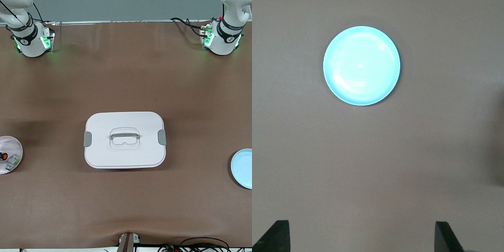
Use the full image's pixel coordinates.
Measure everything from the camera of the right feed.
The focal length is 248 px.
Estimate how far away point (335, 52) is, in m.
0.593
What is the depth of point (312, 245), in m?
0.681
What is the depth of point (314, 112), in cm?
62.8
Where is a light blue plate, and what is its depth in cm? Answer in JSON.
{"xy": [361, 65], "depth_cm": 59.7}
